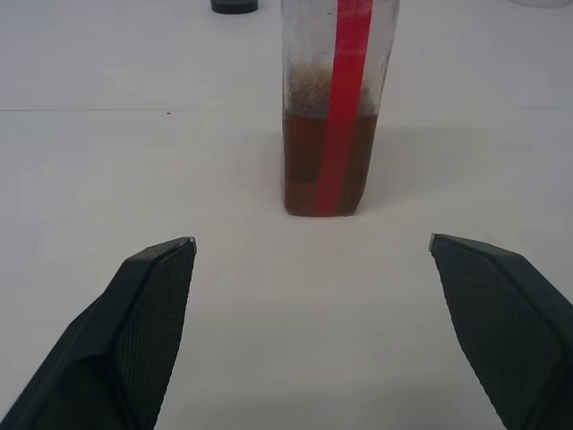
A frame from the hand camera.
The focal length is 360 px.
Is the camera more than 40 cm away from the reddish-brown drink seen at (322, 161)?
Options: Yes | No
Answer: No
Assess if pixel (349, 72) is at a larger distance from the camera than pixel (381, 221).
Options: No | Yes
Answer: No
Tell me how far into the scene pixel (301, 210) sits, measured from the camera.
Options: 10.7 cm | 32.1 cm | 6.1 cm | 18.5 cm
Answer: 18.5 cm
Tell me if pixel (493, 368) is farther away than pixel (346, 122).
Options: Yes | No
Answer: No
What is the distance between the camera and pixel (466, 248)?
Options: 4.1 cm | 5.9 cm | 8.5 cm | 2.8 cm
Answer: 8.5 cm
